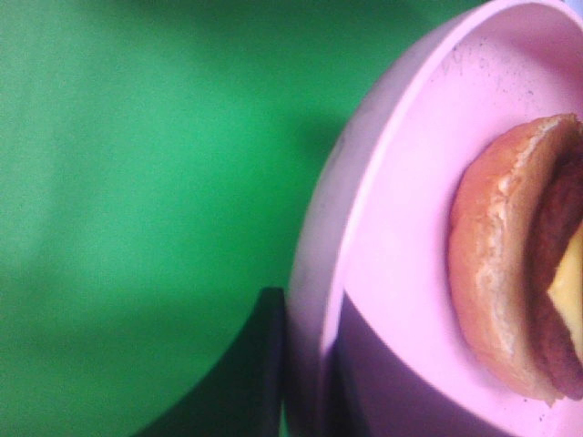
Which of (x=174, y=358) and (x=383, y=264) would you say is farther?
(x=174, y=358)

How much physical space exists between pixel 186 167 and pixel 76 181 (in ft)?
0.15

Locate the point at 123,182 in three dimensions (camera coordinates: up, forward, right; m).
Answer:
(0.008, 0.197, -0.073)

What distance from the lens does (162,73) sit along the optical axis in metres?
0.20

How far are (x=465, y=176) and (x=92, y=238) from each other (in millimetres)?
150

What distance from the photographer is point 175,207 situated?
21.2cm

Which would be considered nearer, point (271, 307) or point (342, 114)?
point (271, 307)

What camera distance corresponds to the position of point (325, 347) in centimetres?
9.0

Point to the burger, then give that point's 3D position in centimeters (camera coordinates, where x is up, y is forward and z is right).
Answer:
[501,274], at (-2.3, 14.6, 6.6)

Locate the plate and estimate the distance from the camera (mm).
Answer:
[402,246], 145 mm

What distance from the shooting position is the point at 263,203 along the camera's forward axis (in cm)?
24.0

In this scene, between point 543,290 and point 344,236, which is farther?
point 543,290

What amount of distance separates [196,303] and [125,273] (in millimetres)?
39

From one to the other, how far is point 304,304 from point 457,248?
0.08m

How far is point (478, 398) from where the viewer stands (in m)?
0.17

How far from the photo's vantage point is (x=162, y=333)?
8.45 inches

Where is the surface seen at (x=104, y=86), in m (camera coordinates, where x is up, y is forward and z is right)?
(0.047, 0.189, -0.077)

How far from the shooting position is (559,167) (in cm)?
15.6

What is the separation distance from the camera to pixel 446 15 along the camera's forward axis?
0.30m
